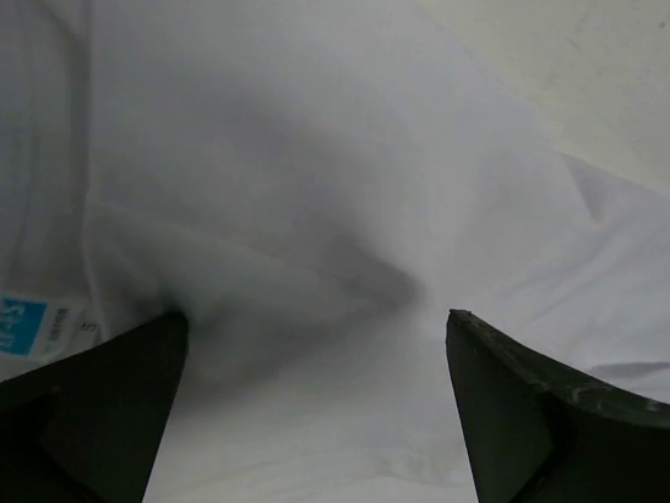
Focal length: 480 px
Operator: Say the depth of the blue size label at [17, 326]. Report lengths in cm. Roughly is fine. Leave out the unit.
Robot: 13
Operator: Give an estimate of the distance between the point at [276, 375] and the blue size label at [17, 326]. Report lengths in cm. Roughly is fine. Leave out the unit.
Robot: 9
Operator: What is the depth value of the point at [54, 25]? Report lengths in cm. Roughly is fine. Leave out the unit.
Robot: 10
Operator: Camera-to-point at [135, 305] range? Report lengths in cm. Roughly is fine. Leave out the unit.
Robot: 14
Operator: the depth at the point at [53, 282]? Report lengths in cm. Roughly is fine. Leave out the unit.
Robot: 13
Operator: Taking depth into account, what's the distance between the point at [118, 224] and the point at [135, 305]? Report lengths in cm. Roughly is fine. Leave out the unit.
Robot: 3
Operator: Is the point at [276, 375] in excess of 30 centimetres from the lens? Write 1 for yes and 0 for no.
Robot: 0
